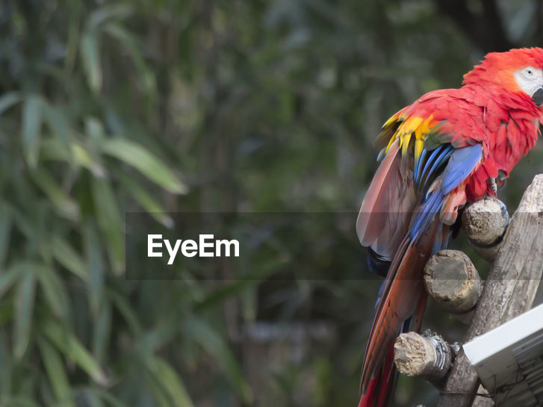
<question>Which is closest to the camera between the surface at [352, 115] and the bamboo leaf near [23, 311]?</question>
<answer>the bamboo leaf near [23, 311]</answer>
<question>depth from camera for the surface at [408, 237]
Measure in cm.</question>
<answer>~179 cm</answer>
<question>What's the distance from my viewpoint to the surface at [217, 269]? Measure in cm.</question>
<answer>~326 cm</answer>
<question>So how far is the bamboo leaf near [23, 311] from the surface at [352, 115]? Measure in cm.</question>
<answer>~135 cm</answer>
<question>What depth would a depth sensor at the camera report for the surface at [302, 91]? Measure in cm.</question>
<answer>~339 cm</answer>
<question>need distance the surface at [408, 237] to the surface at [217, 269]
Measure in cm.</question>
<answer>~150 cm</answer>
